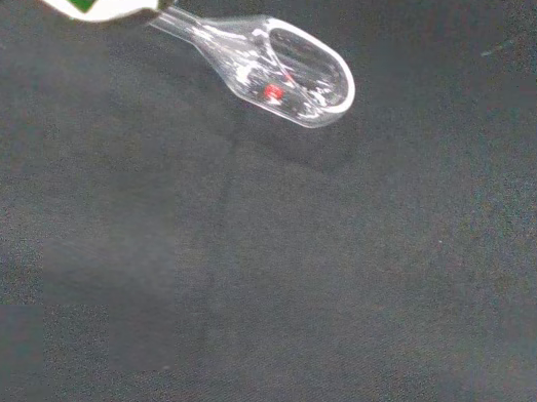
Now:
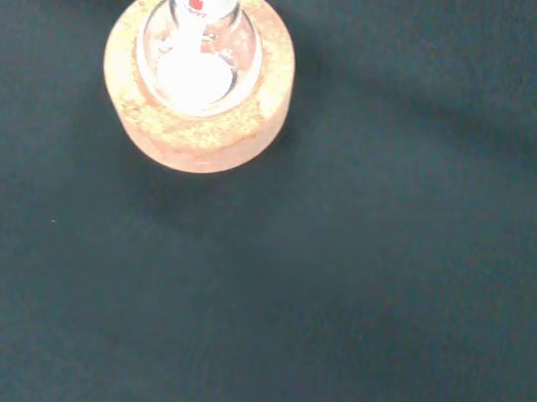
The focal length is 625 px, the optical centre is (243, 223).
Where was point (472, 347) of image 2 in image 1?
out of view
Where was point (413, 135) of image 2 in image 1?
out of view
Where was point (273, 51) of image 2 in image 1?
out of view
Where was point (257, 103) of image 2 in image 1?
out of view
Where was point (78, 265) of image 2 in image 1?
out of view
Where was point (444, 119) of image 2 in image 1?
out of view
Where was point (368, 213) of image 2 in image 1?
out of view
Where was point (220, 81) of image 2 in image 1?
out of view
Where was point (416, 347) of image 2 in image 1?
out of view
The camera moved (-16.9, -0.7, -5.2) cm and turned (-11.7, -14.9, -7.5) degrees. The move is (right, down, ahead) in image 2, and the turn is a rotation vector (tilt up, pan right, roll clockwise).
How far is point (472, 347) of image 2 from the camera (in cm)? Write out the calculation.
Same point in image 1: out of view, so can't triangulate
Estimated depth ~ 26.2 cm
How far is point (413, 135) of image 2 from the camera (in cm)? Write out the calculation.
Same point in image 1: out of view, so can't triangulate
Estimated depth ~ 28.6 cm
